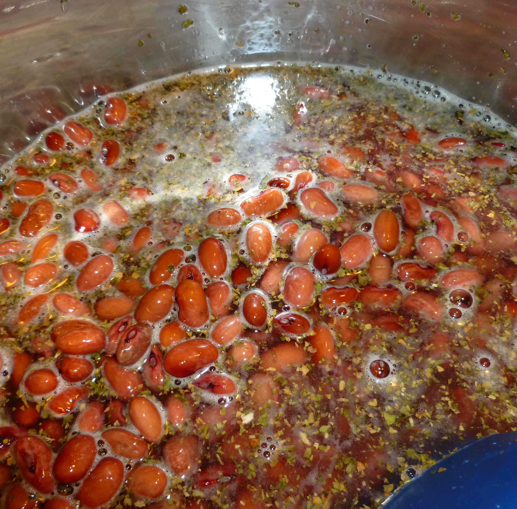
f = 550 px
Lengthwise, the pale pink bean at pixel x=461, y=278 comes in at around 14 mm.
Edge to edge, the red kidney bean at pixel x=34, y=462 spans 10 mm.
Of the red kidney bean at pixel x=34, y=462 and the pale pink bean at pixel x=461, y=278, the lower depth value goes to the red kidney bean.
